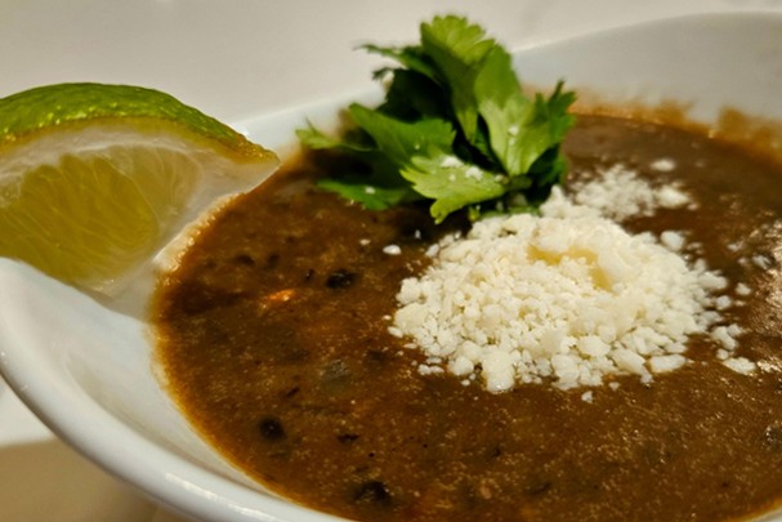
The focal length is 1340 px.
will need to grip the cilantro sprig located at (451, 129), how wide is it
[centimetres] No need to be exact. Best guess: 5 centimetres.
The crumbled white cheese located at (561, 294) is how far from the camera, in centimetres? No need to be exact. Somewhere near 20 centimetres.
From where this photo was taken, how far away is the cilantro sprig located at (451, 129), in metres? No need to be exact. It's 0.24 metres away.
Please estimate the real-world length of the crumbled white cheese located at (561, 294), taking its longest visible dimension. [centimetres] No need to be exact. 5 centimetres end to end.
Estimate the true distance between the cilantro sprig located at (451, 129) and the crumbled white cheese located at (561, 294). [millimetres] Looks like 56 millimetres.
